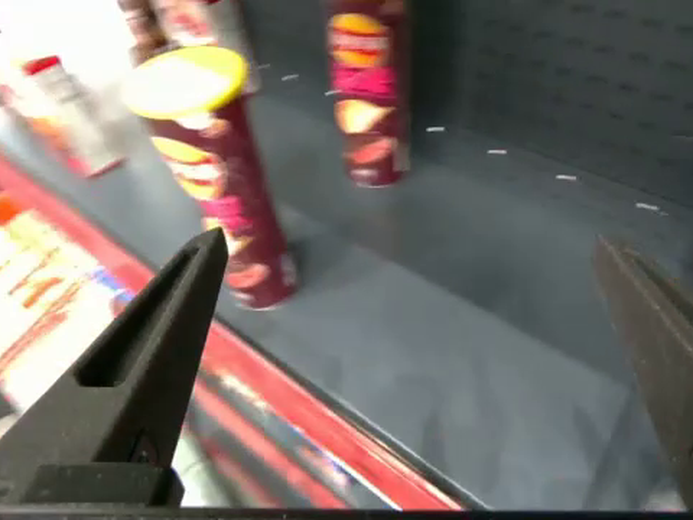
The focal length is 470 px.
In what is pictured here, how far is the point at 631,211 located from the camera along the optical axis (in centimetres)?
42.4

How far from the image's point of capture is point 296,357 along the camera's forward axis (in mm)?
391

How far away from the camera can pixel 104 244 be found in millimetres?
514

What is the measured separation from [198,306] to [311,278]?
0.33m

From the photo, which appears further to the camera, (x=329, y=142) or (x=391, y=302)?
(x=329, y=142)

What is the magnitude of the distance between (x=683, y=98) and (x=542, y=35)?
13.0 centimetres

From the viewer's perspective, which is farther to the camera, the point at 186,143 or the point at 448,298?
the point at 448,298

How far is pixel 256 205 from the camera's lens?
1.119 feet

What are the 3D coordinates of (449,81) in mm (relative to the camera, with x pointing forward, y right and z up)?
(498, 111, 191)

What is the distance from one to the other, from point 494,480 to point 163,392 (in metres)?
0.29

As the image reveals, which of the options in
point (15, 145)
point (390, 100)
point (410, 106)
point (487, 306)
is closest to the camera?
point (487, 306)

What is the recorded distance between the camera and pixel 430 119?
535 mm

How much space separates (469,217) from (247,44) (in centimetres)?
39.9

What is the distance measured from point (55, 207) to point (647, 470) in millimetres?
633

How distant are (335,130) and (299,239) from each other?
17.9 cm

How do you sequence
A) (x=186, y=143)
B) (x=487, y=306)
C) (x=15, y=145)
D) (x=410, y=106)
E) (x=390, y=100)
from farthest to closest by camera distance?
(x=15, y=145) → (x=410, y=106) → (x=390, y=100) → (x=487, y=306) → (x=186, y=143)

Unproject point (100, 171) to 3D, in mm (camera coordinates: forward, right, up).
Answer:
(590, -296, 108)

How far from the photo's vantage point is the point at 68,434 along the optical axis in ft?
0.23

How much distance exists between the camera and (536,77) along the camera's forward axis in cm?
43.8

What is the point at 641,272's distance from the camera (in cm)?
10.1

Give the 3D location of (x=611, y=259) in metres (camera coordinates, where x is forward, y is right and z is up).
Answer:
(0.109, 0.064, 0.000)

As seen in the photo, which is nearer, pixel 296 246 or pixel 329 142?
pixel 296 246

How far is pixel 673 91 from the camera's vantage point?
0.37 metres
